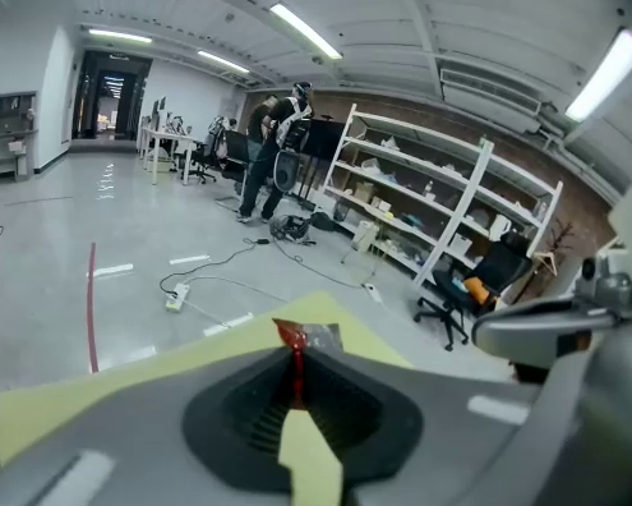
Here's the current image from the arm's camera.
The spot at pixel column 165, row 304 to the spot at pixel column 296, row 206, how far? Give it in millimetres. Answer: 2956
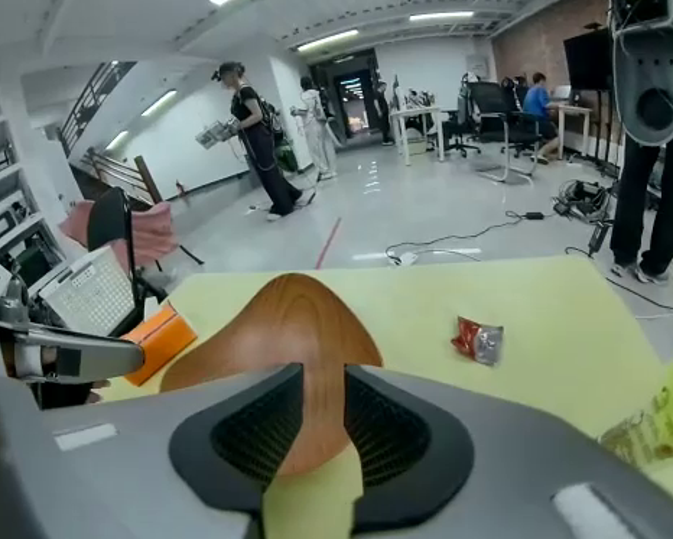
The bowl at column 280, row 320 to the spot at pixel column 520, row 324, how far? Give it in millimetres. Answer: 343
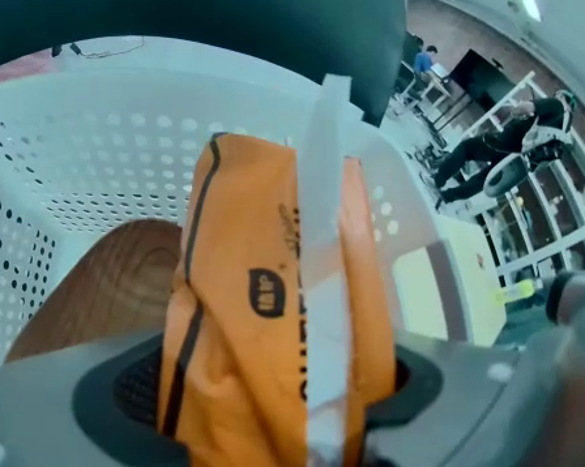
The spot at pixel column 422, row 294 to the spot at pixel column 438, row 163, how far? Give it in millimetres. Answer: 2398
